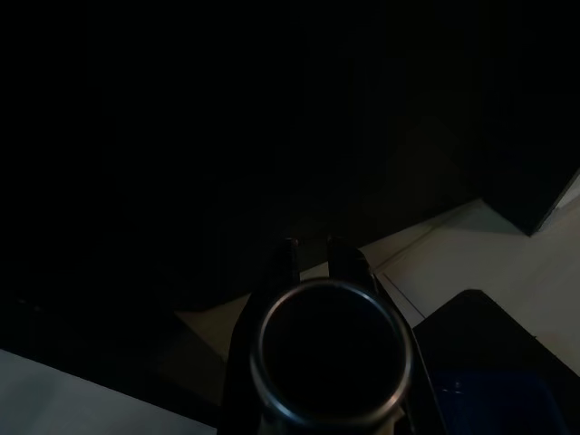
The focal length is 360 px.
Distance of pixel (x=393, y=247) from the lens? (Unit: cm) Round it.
Pixel (x=393, y=247) appears at a camera distance of 96 centimetres.

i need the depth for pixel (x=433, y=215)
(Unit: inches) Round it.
From the lens, pixel (x=433, y=215) is about 39 inches away.

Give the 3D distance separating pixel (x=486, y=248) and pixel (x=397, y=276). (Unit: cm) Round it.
The estimated distance from pixel (x=397, y=276) to pixel (x=486, y=248) is 24 centimetres.

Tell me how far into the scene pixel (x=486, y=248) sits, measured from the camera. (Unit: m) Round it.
Relative to the camera, pixel (x=486, y=248) sits at a depth of 0.92 metres.

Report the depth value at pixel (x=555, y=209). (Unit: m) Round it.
The distance between the lens and pixel (x=555, y=209) is 0.87 metres.

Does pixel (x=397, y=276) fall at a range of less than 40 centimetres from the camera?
no

